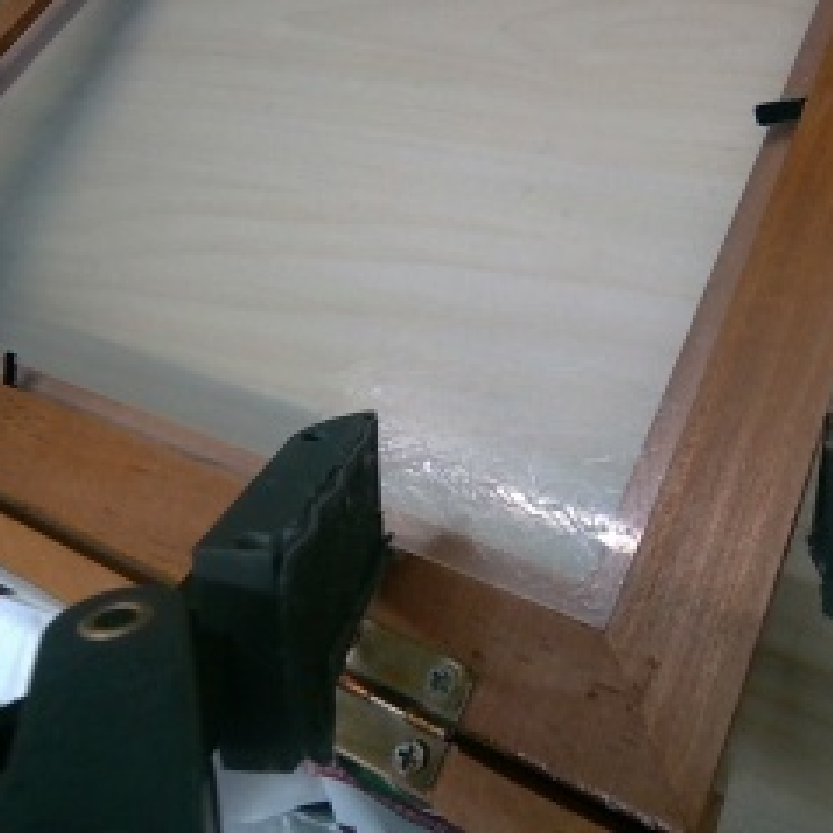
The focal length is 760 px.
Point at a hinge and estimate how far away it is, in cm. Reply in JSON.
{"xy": [404, 691], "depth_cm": 9.7}
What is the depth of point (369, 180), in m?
0.193
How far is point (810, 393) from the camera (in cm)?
10.2
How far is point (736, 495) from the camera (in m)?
0.099
